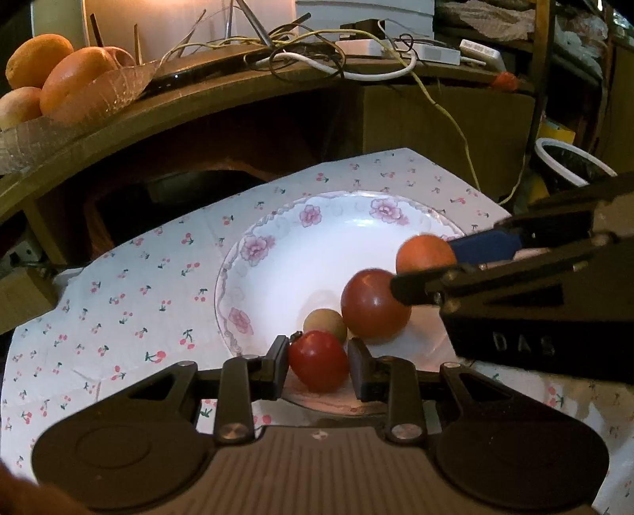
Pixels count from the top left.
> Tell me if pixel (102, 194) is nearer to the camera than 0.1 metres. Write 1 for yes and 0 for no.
0
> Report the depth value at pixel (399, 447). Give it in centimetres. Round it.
5 centimetres
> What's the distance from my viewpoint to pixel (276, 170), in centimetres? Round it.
36 centimetres
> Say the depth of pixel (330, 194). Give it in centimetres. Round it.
25 centimetres
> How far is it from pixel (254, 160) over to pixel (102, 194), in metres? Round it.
0.20 metres
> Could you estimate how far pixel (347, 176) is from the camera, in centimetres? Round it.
32 centimetres
